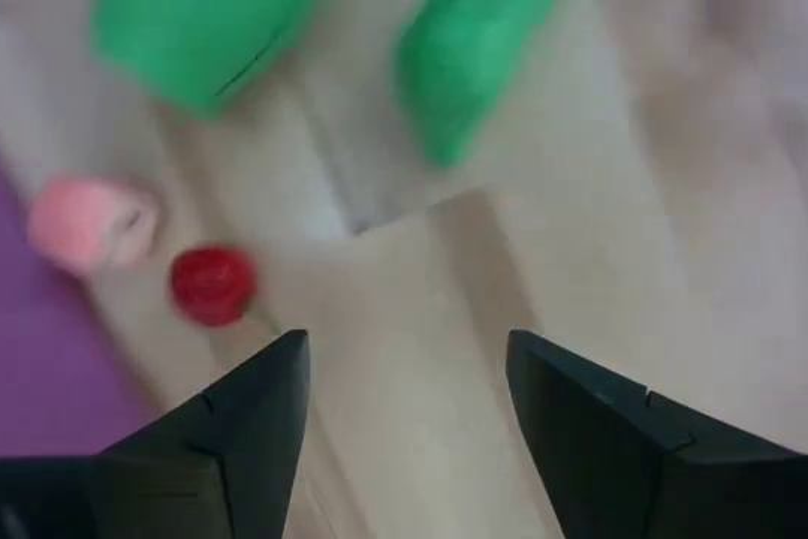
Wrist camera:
Query: Suppose you drive the end effector forward by 6.3 centimeters. Would you still come up short of the small green oblong toy vegetable near 464,39? Return a boolean.
Result: false
Query: How much should the claw move across and up or down to aim at the small green oblong toy vegetable near 464,39? Report lengths in centimeters. Reply in plain English.
Result: The lateral and vertical move bringing the gripper in line with the small green oblong toy vegetable near 464,39 is 1.0 centimeters right and 6.7 centimeters up.
